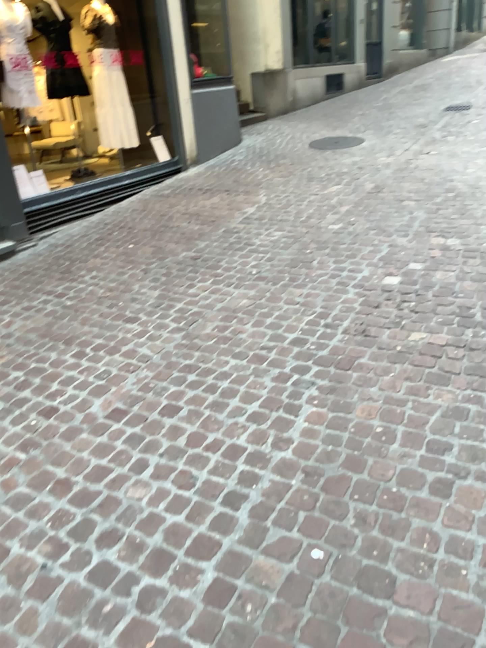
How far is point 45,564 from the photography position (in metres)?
1.72

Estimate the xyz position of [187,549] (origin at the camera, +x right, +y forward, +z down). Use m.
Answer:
(-0.17, 1.70, 0.74)

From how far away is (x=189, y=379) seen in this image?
259 cm

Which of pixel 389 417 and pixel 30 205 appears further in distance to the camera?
pixel 30 205

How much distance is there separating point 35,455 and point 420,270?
7.97ft

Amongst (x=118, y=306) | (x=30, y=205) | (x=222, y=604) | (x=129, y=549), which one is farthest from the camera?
(x=30, y=205)

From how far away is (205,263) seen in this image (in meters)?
3.94

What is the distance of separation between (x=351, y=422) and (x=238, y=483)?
541 millimetres

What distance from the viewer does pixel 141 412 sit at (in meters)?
2.39

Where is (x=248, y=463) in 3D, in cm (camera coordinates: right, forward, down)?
(2, 202, 56)

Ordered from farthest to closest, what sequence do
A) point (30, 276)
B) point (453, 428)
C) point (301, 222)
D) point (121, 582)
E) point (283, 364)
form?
point (301, 222), point (30, 276), point (283, 364), point (453, 428), point (121, 582)

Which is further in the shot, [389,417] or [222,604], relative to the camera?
[389,417]

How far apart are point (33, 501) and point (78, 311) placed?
1.65 meters

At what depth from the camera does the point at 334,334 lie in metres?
2.80

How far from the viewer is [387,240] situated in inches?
152

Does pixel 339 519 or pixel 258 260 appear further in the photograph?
pixel 258 260

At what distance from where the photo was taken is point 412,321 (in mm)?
2795

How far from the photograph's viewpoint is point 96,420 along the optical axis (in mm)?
2381

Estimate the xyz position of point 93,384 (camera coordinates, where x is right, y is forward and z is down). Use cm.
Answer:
(-74, 264, 34)

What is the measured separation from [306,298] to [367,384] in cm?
96

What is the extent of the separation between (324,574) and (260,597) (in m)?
0.20

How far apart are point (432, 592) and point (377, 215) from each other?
132 inches

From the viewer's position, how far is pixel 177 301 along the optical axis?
11.2 ft
